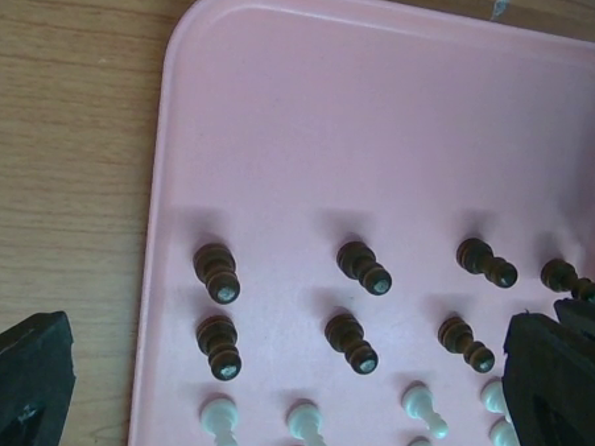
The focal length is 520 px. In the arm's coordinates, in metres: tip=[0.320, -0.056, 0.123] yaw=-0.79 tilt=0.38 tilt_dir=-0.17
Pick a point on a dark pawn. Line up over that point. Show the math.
Dark pawn: pixel (455, 334)
Going straight down, the gripper lands at: (202, 192)
Offset right in the picture ~ 0.113 m
Offset up in the picture ~ -0.077 m
Picture right, in the arm's axes = (cos(yaw), sin(yaw)) = (cos(-0.79), sin(-0.79)) = (0.704, -0.710)
Picture up, in the arm's axes = (-sin(yaw), cos(yaw)) = (0.710, 0.704)
Move = offset right * picture right + offset up * picture up = 0.113 * (0.704, -0.710) + (-0.077) * (0.710, 0.704) = (0.025, -0.134) m
New position = tip + move = (0.320, -0.056) + (0.025, -0.134) = (0.345, -0.190) m
Length of the move = sqrt(0.025**2 + (-0.134)**2) = 0.136 m
Lined up before the move (within 0.02 m)? 0.136 >= 0.02, so no
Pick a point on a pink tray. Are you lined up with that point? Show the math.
Pink tray: pixel (330, 118)
Going straight down, the gripper lands at: (202, 192)
Offset right in the picture ~ 0.051 m
Offset up in the picture ~ 0.026 m
Picture right, in the arm's axes = (cos(yaw), sin(yaw)) = (cos(-0.79), sin(-0.79)) = (0.704, -0.710)
Picture up, in the arm's axes = (-sin(yaw), cos(yaw)) = (0.710, 0.704)
Move = offset right * picture right + offset up * picture up = 0.051 * (0.704, -0.710) + 0.026 * (0.710, 0.704) = (0.054, -0.018) m
New position = tip + move = (0.320, -0.056) + (0.054, -0.018) = (0.374, -0.074) m
Length of the move = sqrt(0.054**2 + (-0.018)**2) = 0.057 m
Lined up (within 0.02 m)? 0.057 >= 0.02, so no
